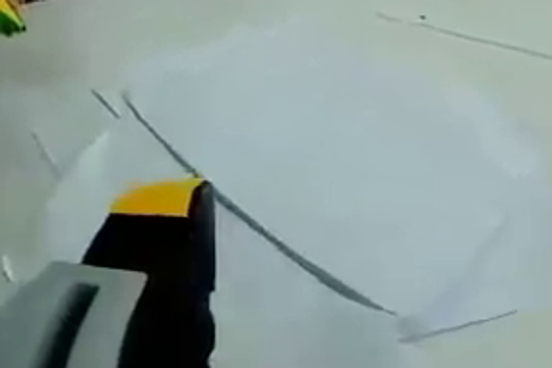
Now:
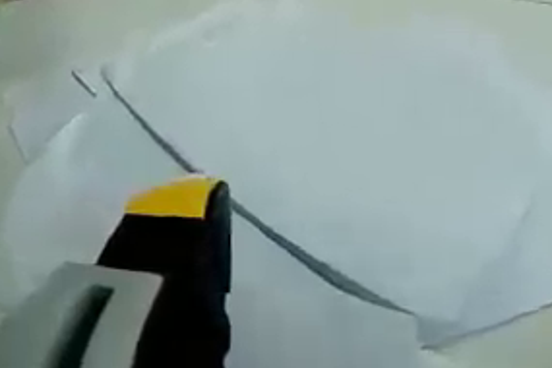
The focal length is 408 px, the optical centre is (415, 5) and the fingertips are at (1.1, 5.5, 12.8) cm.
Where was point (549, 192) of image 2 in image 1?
[513, 224]
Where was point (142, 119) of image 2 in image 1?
[166, 142]
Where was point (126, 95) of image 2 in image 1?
[148, 119]
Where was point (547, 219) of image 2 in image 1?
[513, 242]
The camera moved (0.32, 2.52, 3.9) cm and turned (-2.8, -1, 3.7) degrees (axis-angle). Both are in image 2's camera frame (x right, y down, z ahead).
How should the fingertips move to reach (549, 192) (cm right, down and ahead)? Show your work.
Match in image 1: (513, 224)
Lens distortion: too large to triangulate
Depth by eye ≈ 16.4 cm
Right of the camera ≈ 6.0 cm
Down from the camera ≈ 8.5 cm
Offset = (right, down, depth) - fingertips = (6.0, 8.5, 16.4) - (1.1, 5.5, 12.8) = (4.9, 3.0, 3.6) cm
Between the fingers? no
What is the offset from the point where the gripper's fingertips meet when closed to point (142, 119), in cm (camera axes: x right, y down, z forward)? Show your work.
Match in image 1: (166, 142)
Lens distortion: too large to triangulate
Depth by eye ≈ 20.1 cm
Right of the camera ≈ -16.7 cm
Down from the camera ≈ 6.9 cm
Offset = (right, down, depth) - fingertips = (-16.7, 6.9, 20.1) - (1.1, 5.5, 12.8) = (-17.8, 1.4, 7.3) cm
Between the fingers? no
